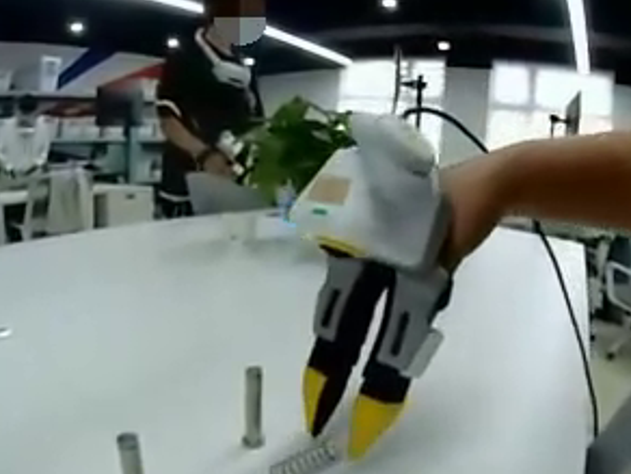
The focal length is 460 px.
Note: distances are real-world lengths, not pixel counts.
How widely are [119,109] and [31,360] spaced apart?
4.08 metres

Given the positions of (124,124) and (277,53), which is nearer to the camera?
(124,124)

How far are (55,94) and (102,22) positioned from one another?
0.97m

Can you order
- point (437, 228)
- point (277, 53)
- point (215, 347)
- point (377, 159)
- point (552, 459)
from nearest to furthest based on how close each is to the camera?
point (377, 159), point (437, 228), point (552, 459), point (215, 347), point (277, 53)

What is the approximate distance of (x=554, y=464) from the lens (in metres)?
0.27

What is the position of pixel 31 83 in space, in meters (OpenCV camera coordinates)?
(-3.117, -1.827, 4.172)

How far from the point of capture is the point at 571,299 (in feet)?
2.34

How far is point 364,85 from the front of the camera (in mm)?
5587

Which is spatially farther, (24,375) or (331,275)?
(24,375)

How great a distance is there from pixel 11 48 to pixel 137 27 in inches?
58.25

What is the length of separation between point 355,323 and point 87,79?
535.7 cm

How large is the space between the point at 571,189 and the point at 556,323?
0.42m

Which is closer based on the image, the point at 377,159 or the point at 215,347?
the point at 377,159

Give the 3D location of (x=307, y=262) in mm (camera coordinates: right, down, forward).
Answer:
(-15, 50, 886)

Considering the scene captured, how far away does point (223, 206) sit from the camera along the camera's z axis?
1.52 m

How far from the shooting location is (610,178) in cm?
25.9

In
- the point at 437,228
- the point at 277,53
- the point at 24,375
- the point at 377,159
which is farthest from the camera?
the point at 277,53

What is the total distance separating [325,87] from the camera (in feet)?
19.05

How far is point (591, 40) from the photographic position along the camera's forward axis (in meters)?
3.80

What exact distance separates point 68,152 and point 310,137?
443.6 cm

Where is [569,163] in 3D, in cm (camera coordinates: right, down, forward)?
(16.7, -5.4, 26.8)

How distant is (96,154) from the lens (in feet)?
14.31

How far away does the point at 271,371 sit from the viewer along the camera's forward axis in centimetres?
41.1
